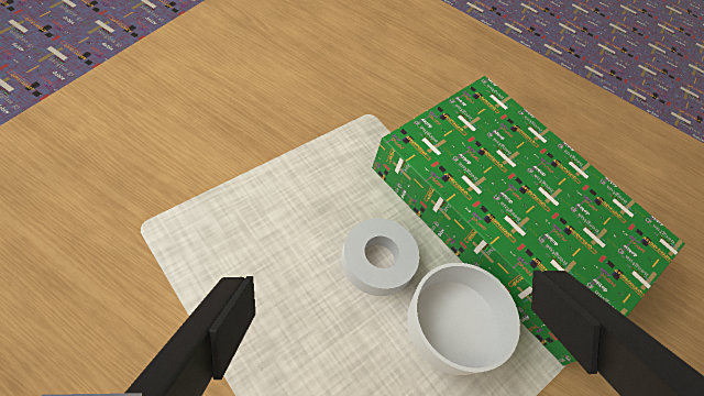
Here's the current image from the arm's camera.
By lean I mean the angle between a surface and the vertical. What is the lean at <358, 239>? ~90°
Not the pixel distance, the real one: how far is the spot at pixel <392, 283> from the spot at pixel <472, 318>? ~8 centimeters
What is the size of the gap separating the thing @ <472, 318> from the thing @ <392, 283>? ~1 centimeter
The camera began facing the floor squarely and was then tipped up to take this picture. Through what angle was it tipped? ~33°
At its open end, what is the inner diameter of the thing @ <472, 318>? ~9 centimeters
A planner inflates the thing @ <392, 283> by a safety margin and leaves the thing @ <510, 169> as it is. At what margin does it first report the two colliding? ~3 centimeters
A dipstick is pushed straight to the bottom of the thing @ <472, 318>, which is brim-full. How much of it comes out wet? ~3 centimeters
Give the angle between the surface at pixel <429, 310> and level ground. ~0°
